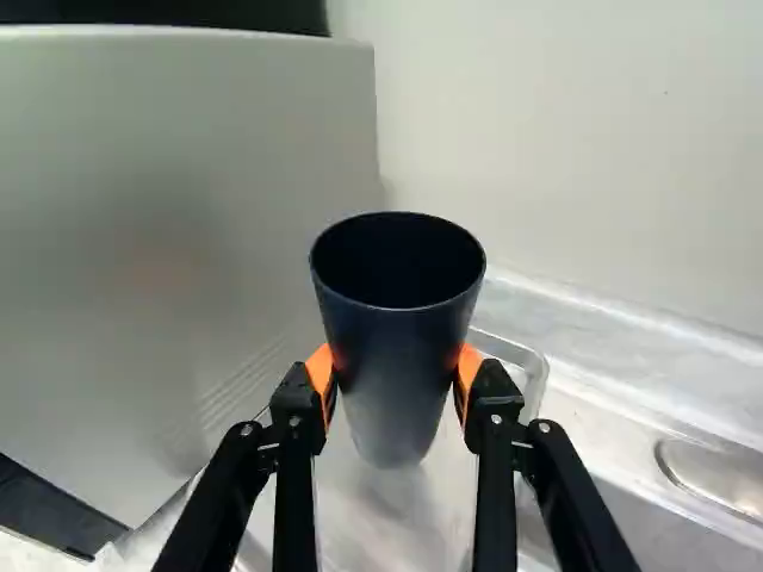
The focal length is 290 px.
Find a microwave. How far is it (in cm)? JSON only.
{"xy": [180, 238], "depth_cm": 17.7}
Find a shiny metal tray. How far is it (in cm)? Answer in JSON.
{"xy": [531, 364], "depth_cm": 34.5}
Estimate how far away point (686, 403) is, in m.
0.307
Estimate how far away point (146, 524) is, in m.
0.237
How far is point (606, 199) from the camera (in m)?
0.279
